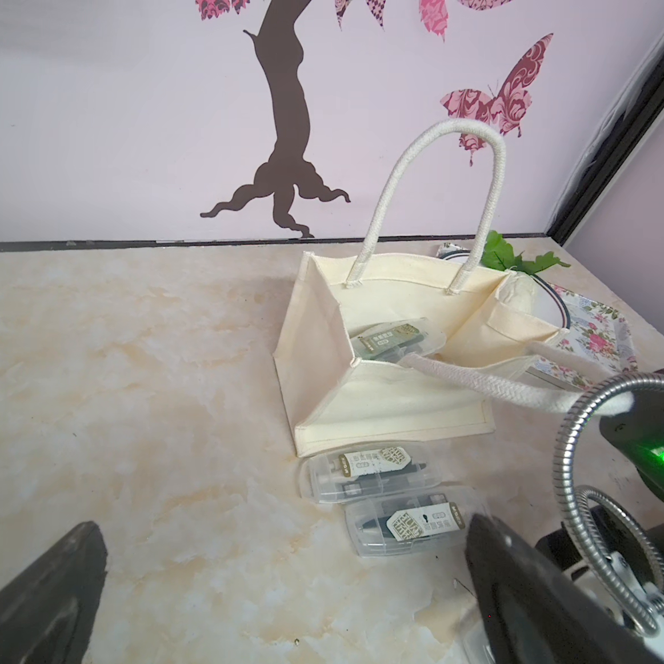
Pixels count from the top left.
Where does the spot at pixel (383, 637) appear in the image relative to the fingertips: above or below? below
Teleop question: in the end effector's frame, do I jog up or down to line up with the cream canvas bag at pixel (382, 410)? down
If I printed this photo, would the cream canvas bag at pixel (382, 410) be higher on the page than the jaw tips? yes
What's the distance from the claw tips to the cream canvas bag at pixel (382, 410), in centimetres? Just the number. 28.7
